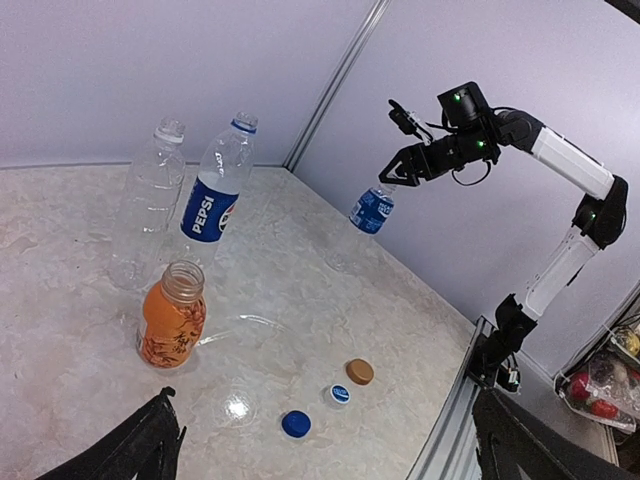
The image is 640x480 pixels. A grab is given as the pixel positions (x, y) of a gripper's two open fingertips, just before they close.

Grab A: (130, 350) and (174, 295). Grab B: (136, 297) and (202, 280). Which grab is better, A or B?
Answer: B

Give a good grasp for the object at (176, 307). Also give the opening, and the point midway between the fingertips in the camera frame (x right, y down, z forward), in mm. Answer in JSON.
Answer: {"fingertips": [[140, 309], [218, 293]], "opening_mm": 87, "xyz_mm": [-130, 56, 309]}

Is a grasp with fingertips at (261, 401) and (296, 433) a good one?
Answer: No

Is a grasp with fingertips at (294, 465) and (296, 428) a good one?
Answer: No

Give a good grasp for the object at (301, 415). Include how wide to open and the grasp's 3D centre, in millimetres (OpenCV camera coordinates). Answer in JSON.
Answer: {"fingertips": [[277, 409], [312, 440]], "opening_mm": 52, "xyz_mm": [-29, 203, 352]}

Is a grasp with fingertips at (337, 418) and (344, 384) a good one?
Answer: Yes

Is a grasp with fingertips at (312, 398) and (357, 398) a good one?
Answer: Yes

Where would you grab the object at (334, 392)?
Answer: [[321, 385], [349, 411]]

